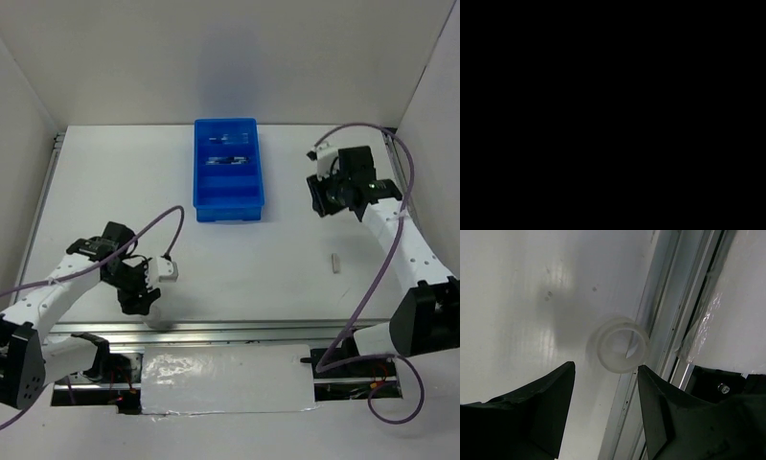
### Is the aluminium rail at 660,340 rightward of where the gripper currently is?
yes

### fingertips to the aluminium rail at 660,340, forward component along the approach axis only? [cm]
4.9

